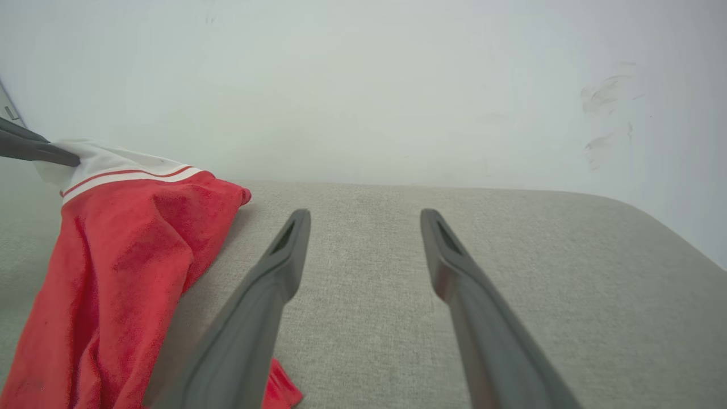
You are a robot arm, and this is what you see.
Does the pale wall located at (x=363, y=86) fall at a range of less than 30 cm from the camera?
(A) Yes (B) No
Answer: B
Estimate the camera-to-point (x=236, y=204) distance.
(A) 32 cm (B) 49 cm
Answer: A
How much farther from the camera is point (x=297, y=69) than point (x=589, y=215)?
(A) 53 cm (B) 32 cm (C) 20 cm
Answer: C
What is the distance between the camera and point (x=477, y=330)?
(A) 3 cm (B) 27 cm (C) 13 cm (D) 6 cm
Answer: D
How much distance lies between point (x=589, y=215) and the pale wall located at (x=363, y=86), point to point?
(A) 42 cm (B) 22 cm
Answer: A
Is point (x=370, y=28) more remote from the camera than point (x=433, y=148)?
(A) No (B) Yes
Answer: A
